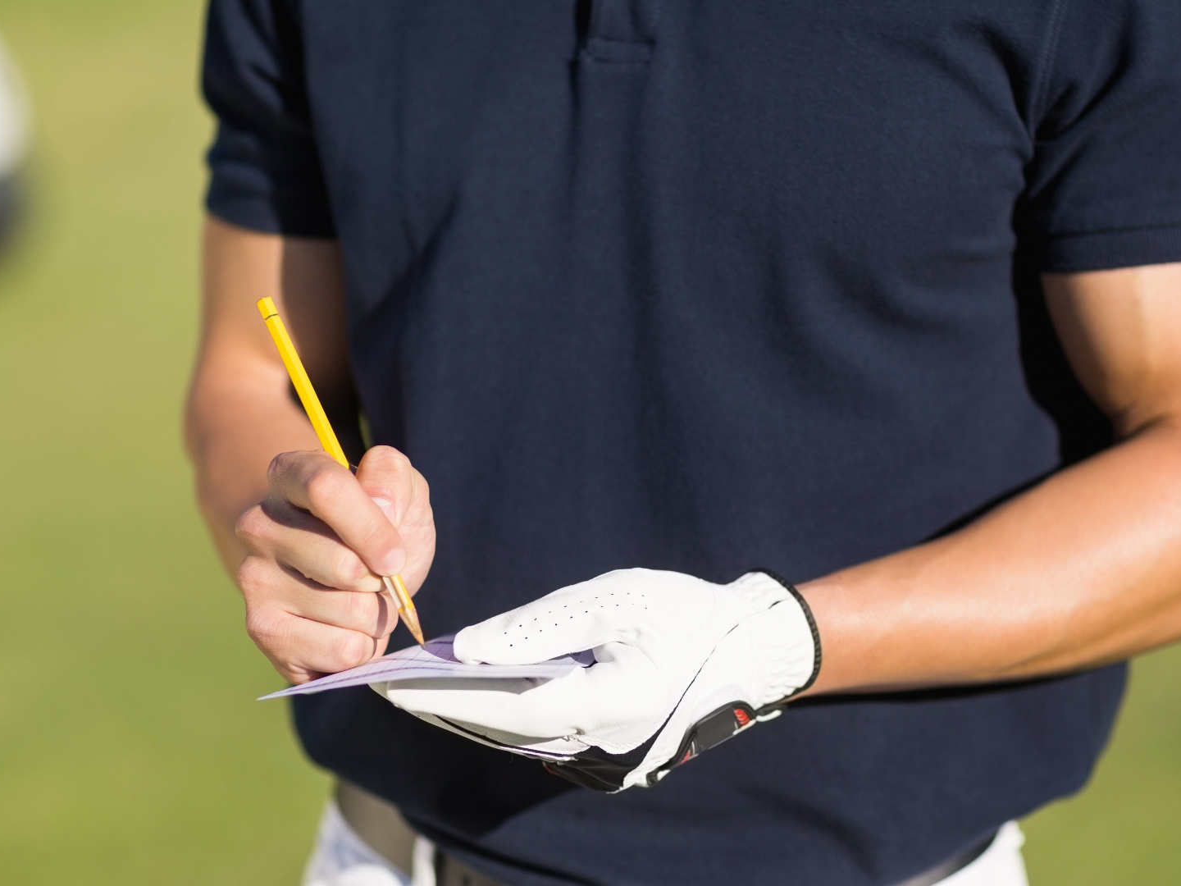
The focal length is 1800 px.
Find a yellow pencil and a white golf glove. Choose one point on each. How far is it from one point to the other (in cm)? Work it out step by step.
Yellow pencil: pixel (331, 443), depth ~ 83.1 cm
White golf glove: pixel (633, 677), depth ~ 77.3 cm
Difference in the image plane ~ 17.3 cm
Depth difference = 83.1 - 77.3 = 5.8 cm
Straight-line distance = sqrt(difference in the image plane**2 + depth difference**2) = sqrt(17.3**2 + 5.8**2) = 18.2 cm
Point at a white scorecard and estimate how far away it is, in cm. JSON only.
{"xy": [433, 669], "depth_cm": 74.3}
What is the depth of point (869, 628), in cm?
86.1
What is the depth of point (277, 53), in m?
0.978
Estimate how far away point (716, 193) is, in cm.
87.4
